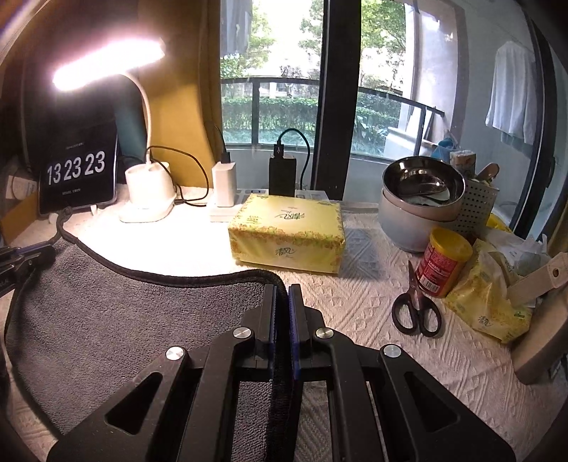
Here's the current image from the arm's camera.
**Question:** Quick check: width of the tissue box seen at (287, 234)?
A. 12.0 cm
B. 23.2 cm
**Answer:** A

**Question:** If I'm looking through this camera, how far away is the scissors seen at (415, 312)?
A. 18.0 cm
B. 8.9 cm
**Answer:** A

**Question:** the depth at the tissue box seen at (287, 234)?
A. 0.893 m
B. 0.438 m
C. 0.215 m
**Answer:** C

